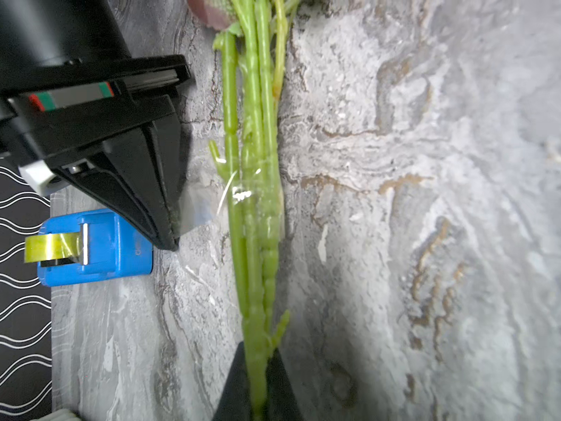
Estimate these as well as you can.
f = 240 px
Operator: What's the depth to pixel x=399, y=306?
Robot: 8 cm.
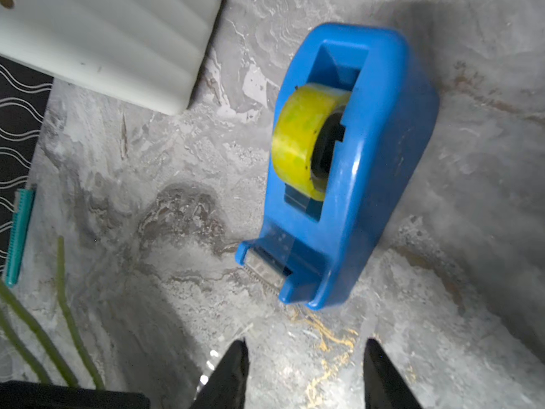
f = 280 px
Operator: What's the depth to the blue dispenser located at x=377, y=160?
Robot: 10 cm.
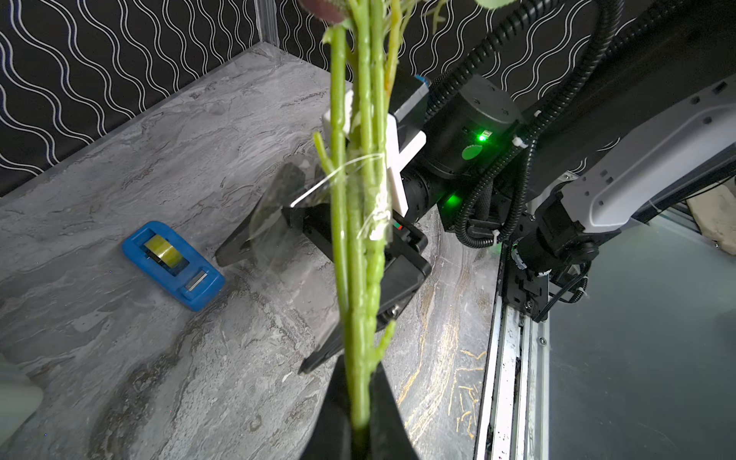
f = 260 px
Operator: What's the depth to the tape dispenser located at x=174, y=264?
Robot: 32 cm.
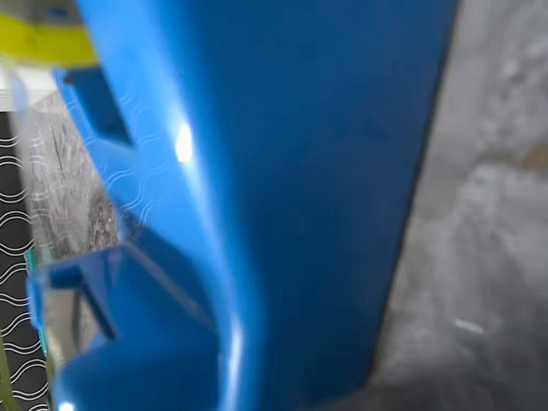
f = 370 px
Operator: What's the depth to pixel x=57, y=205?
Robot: 28 cm.
